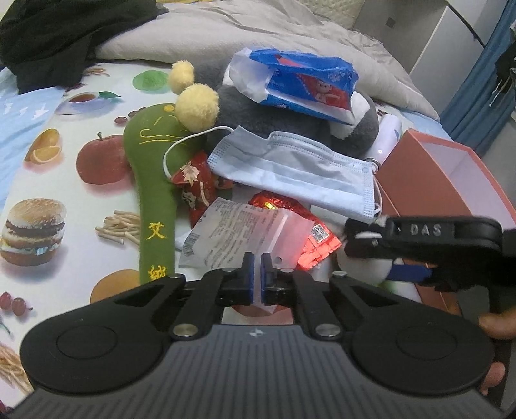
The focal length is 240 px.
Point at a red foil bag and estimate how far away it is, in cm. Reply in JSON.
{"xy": [194, 178], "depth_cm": 21.3}
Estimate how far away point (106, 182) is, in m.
0.24
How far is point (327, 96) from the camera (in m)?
0.26
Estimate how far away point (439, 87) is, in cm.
153.7
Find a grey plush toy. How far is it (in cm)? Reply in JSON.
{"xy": [352, 141], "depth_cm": 31.9}
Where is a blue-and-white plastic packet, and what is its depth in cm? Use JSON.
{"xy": [312, 85], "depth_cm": 24.6}
